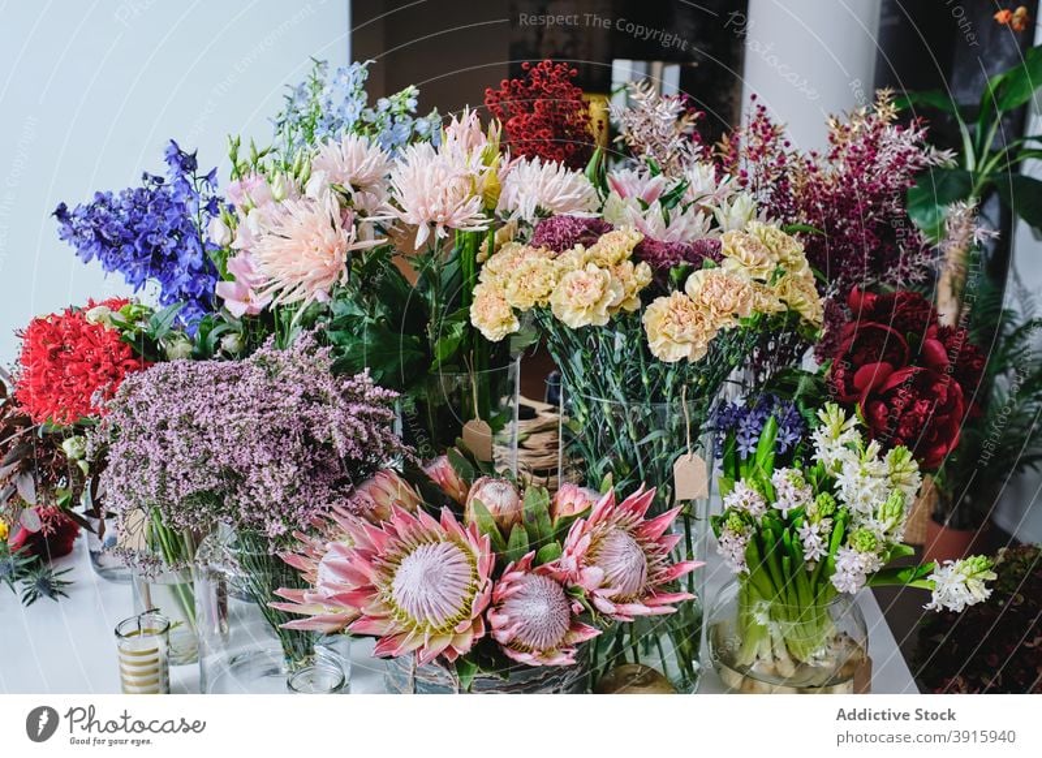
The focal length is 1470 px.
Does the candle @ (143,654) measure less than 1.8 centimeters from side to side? No
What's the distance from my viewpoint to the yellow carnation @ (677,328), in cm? 120.9 centimeters
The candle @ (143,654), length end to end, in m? 0.073 meters
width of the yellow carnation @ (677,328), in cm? 6.1 centimeters
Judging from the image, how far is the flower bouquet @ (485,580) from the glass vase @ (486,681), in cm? 10.1 centimeters
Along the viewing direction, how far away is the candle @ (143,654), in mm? 1334 millimeters
